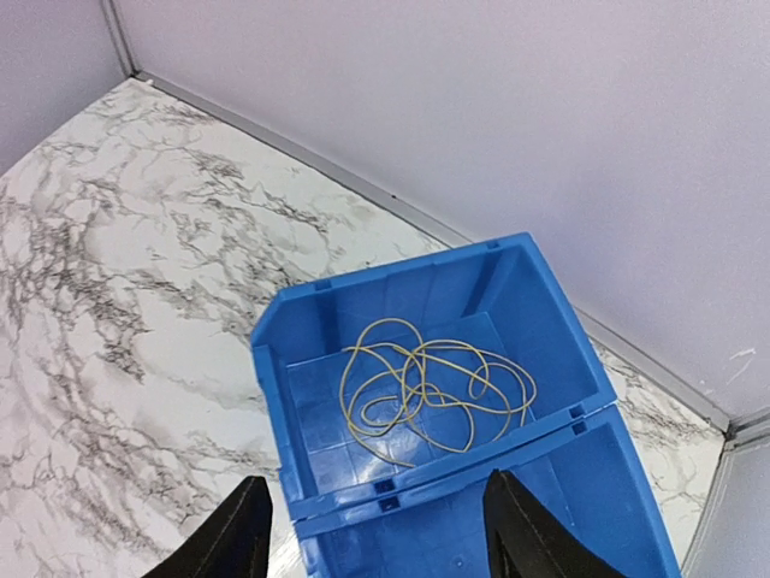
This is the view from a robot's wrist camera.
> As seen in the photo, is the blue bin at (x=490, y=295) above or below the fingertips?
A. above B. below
A
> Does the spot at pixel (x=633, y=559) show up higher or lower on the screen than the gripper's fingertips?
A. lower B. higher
A
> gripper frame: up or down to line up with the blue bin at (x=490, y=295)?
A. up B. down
B
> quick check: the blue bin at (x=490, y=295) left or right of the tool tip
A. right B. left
A
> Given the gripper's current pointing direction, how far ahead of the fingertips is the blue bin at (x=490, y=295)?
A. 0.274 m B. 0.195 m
A
